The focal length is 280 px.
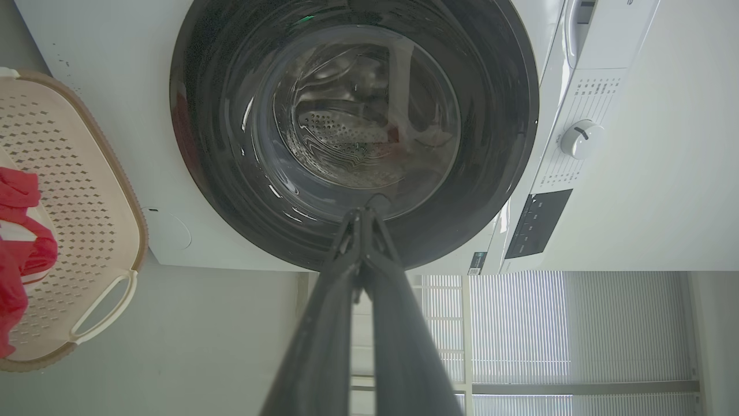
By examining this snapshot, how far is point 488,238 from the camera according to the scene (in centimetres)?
53.3

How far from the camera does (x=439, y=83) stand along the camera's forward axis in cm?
38.8

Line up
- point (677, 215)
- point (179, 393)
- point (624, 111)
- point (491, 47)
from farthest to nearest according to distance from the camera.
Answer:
point (179, 393) > point (677, 215) > point (624, 111) > point (491, 47)

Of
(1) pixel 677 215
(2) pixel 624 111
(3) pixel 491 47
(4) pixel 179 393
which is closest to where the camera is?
(3) pixel 491 47

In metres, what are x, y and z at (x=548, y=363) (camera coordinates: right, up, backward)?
(1.184, -1.051, -1.802)

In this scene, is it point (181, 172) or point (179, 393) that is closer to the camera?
point (181, 172)

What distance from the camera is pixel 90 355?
50.1 cm

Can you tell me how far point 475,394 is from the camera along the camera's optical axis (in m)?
1.833

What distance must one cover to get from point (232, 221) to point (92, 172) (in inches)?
7.93

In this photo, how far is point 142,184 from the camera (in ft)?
1.646

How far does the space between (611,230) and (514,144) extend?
14.87 inches

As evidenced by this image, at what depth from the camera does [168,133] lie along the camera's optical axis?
0.440 m

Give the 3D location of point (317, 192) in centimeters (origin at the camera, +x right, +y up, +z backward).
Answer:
(-9.0, 1.7, -51.9)

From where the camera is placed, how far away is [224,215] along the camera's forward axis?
1.518ft

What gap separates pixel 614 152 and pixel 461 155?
273 millimetres

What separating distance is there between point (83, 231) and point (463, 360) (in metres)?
2.063

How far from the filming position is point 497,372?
1.845m

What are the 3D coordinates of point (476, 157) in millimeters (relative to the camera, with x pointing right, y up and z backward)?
(159, 64, -410)

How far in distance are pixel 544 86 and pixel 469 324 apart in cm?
189.2

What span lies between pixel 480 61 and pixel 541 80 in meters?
0.103

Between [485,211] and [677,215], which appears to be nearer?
[485,211]

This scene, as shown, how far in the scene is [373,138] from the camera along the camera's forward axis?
0.471 metres

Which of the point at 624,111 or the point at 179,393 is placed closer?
the point at 624,111
